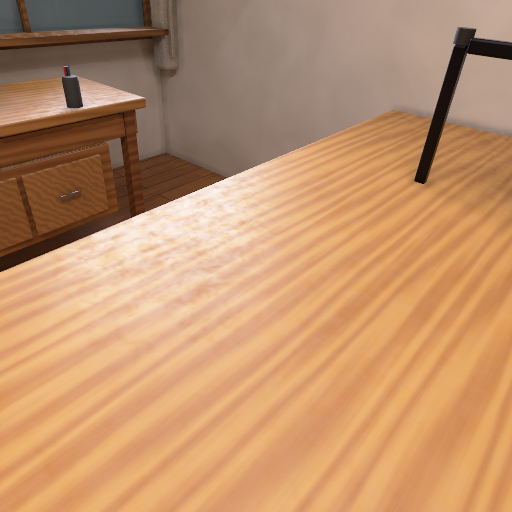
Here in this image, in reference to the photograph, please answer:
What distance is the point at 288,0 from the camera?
2.30 metres

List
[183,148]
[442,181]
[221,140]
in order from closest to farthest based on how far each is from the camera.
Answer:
[442,181] < [221,140] < [183,148]

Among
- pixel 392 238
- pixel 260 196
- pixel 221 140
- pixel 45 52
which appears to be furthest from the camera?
pixel 221 140

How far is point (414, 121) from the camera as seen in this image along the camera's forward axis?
77.96 inches

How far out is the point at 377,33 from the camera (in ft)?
6.79

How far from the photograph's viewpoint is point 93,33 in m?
2.48

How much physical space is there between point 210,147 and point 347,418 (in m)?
2.84

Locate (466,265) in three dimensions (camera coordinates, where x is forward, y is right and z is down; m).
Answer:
(0.980, 0.504, 0.023)

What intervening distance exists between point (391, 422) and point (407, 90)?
6.300 ft

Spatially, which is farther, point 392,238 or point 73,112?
point 73,112

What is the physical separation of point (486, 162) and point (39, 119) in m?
1.82

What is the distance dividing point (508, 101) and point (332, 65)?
3.013 ft

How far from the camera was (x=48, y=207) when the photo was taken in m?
1.91

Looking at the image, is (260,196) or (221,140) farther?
(221,140)

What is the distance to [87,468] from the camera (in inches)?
21.19

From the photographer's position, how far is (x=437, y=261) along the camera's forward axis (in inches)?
38.87

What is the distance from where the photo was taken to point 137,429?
587 mm

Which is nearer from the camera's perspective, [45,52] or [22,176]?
[22,176]

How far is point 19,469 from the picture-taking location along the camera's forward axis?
0.53 metres

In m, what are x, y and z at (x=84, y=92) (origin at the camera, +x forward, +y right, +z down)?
(2.104, -0.882, -0.840)

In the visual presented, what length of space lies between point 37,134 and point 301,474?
1790mm

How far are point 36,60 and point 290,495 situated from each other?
2852 mm

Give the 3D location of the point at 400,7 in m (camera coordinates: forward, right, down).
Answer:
(1.956, 0.691, -1.188)
